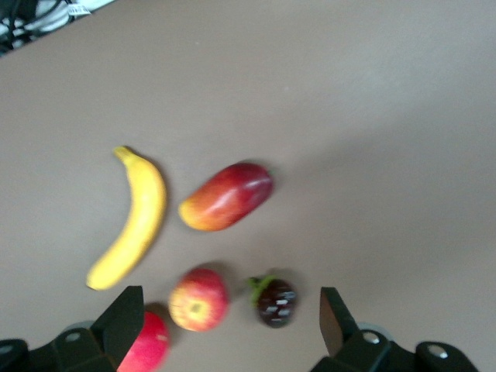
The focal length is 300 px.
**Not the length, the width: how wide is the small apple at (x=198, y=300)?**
That'd be about 7.2 cm.

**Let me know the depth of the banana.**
About 38.3 cm.

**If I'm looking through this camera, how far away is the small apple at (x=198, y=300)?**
Looks like 36.0 cm.

